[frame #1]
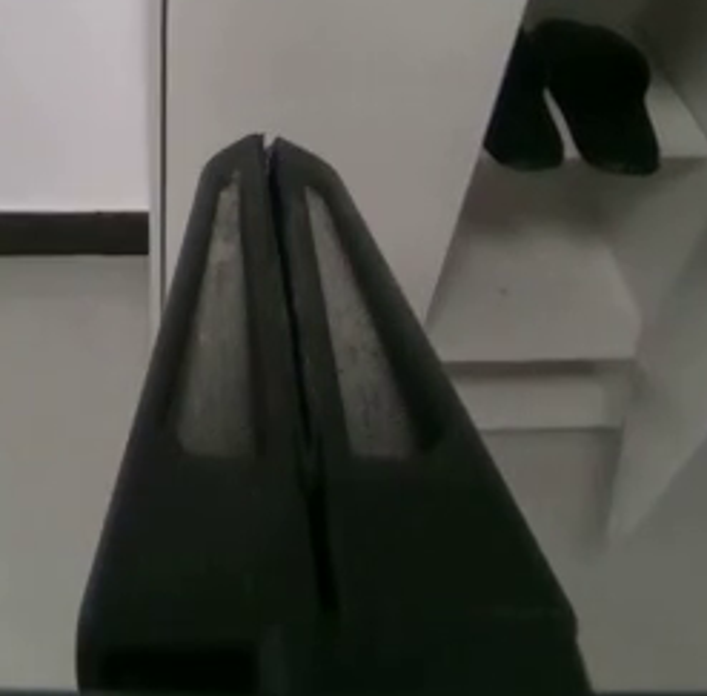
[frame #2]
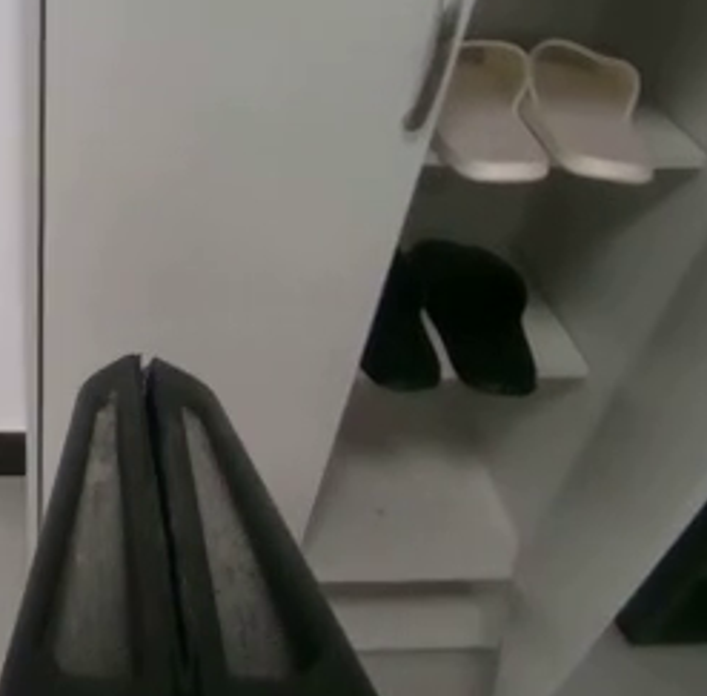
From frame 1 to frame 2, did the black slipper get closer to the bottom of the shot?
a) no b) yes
b) yes
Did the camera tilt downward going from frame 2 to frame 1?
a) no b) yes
b) yes
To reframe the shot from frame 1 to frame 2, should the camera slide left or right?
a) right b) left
a) right
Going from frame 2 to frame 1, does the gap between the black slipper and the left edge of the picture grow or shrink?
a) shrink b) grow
b) grow
